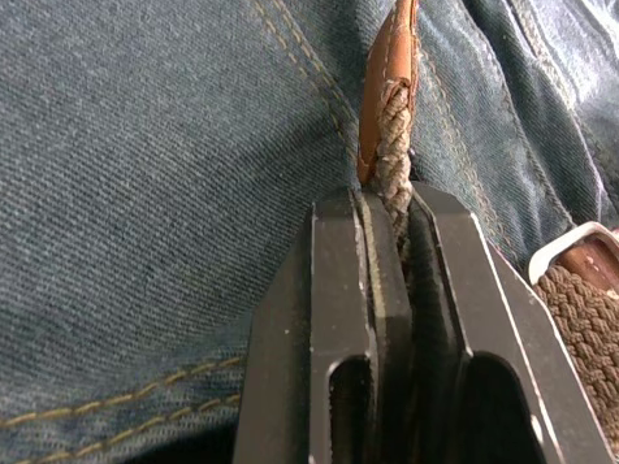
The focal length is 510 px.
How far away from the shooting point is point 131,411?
0.256 feet

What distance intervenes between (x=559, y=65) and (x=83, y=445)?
0.756 feet

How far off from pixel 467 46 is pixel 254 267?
0.108m

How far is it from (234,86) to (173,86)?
14 mm

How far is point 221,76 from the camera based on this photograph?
11.1cm

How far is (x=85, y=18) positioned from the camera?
0.097 metres

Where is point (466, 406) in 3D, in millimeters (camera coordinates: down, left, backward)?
(20, -18, -59)

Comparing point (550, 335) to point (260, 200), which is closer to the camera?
point (550, 335)

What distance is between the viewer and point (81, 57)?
9.4 cm

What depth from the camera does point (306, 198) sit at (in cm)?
11.3

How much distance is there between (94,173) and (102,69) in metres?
0.021

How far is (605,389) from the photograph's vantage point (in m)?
0.101

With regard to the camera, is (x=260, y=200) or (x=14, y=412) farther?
(x=260, y=200)

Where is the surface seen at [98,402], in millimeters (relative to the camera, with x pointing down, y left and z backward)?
(25, 31, -77)

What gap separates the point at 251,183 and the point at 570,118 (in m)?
0.138

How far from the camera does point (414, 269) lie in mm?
69

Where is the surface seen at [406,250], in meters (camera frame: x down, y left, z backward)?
(0.003, -0.014, -0.073)

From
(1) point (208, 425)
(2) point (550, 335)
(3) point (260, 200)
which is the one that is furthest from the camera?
(3) point (260, 200)

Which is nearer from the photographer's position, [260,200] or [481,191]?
[260,200]

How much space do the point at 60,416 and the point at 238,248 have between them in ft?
0.134

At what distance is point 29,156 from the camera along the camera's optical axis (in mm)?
85

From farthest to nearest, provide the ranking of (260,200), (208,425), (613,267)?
(613,267) → (260,200) → (208,425)

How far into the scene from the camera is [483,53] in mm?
164
